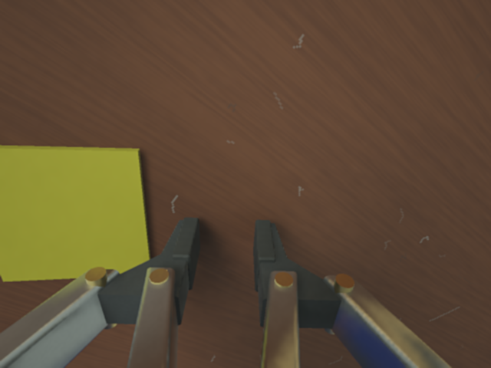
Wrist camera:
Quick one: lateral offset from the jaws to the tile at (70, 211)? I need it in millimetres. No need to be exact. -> 47 millimeters left
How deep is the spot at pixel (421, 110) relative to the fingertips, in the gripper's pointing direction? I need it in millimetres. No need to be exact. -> approx. 12 millimeters
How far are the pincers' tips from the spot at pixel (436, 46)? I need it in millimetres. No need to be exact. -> approx. 85 millimeters
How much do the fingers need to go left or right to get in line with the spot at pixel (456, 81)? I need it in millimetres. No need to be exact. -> 71 millimeters right
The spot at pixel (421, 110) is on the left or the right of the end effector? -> right
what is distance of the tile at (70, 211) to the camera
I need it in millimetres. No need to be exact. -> approx. 83 millimeters
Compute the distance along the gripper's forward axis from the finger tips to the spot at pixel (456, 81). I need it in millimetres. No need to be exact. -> approx. 14 millimeters
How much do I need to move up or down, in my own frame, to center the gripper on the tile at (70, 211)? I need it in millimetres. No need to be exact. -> 13 millimeters up
